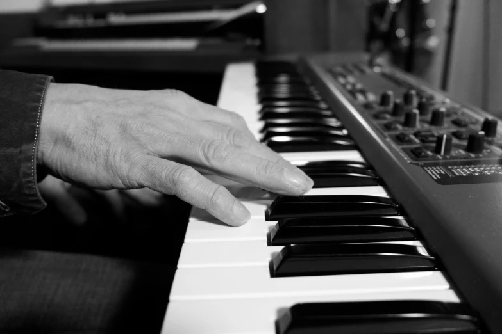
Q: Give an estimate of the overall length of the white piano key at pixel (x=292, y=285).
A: 5.6 inches
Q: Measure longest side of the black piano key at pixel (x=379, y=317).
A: 3.6 inches
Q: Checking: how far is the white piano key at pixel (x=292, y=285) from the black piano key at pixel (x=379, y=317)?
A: 1.9 inches
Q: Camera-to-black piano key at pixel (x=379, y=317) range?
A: 11.6 inches
